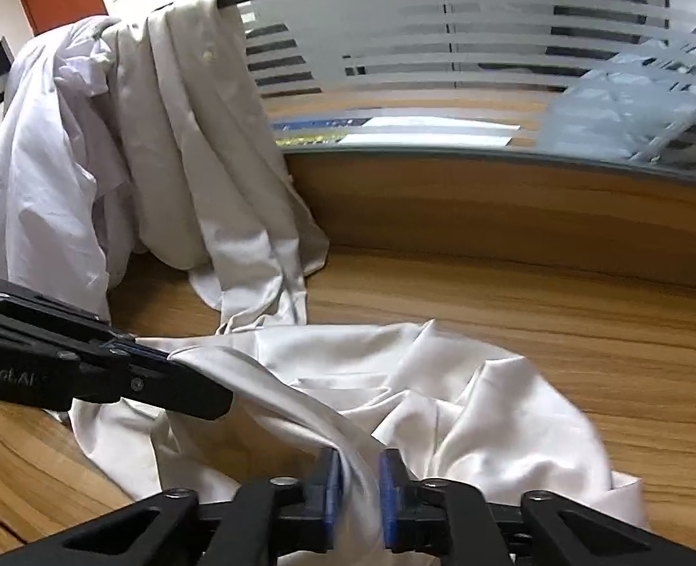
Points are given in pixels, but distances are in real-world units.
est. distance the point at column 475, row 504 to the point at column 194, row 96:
511 millimetres
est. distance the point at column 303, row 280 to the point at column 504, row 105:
289 millimetres
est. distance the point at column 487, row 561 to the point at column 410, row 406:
309 millimetres
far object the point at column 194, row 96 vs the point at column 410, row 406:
the point at column 194, row 96
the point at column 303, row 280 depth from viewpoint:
553 millimetres
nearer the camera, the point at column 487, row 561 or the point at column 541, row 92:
the point at column 487, row 561
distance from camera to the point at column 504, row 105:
421 millimetres
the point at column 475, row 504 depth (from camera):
81 millimetres
